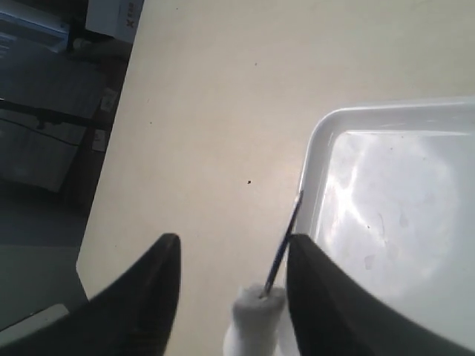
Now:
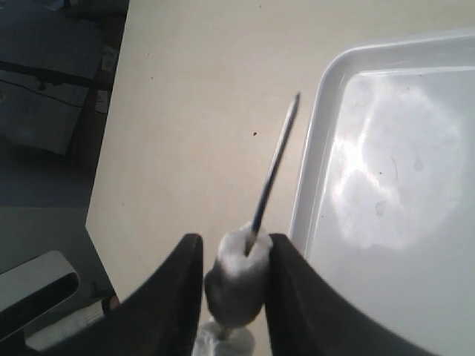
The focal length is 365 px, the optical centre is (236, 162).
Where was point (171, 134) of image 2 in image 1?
[168, 178]
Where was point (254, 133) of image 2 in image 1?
[249, 182]
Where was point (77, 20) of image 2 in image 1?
[79, 62]
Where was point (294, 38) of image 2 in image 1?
[286, 95]
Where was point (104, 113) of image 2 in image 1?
[100, 152]
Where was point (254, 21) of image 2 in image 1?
[249, 77]
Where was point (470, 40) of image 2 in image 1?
[446, 108]
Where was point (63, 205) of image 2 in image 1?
[54, 244]
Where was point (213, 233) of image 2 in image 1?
[206, 281]
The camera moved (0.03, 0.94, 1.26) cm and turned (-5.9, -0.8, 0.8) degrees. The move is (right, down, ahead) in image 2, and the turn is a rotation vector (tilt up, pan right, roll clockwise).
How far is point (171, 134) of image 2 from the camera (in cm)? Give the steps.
In image 1: (168, 178)
Lens distortion: small
With the camera's turn undone = (168, 178) rotated by (5.9, 0.8, -0.8) degrees = (173, 141)
Shift in y = 141 − 134 = 7 px, too small to triangulate
Estimated depth ≈ 50.2 cm
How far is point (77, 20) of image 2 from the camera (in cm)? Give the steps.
In image 1: (79, 62)
Lens distortion: small
With the camera's turn undone = (79, 62) rotated by (5.9, 0.8, -0.8) degrees = (78, 23)
Shift in y = 23 − 20 = 3 px, too small to triangulate
Estimated depth ≈ 172.5 cm
